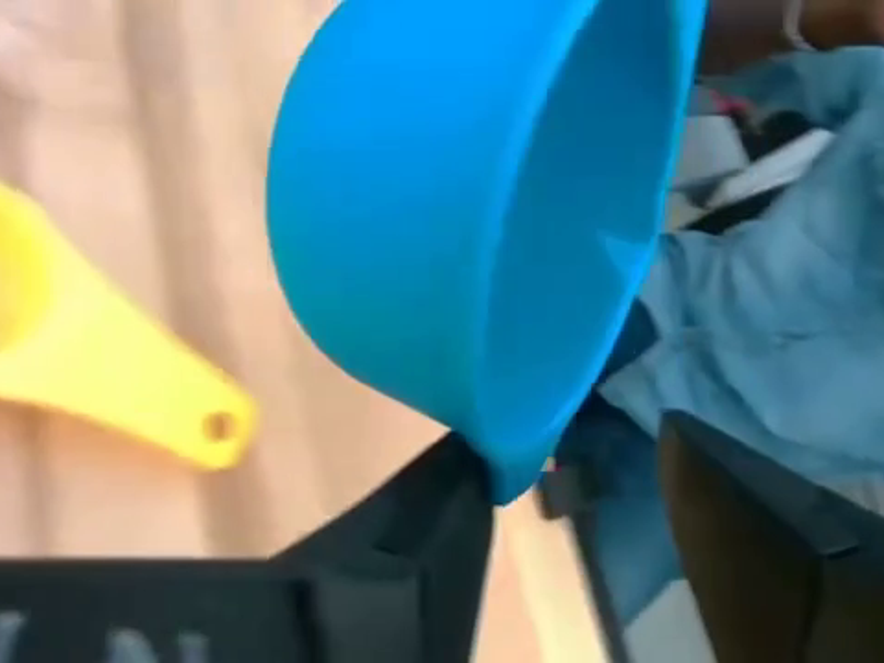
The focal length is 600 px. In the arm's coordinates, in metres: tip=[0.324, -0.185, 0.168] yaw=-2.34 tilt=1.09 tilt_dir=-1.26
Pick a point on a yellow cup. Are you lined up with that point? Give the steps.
Yellow cup: pixel (45, 341)
Spot straight below the gripper: (235, 567)
Offset right in the image: about -0.081 m
Offset up in the image: about 0.048 m
Image right, in the arm's axes = (cos(yaw), sin(yaw)) = (cos(-2.34), sin(-2.34)) = (-0.696, -0.718)
Image up, in the arm's axes = (-sin(yaw), cos(yaw)) = (0.718, -0.696)
Move = offset right * image right + offset up * image up = -0.081 * (-0.696, -0.718) + 0.048 * (0.718, -0.696) = (0.091, 0.025) m
Target = tip + move = (0.324, -0.185) + (0.091, 0.025) = (0.415, -0.160) m
Length of the move = sqrt(0.091^2 + 0.025^2) = 0.094 m
Lined up (within 0.02 m)? 0.094 >= 0.02, so no
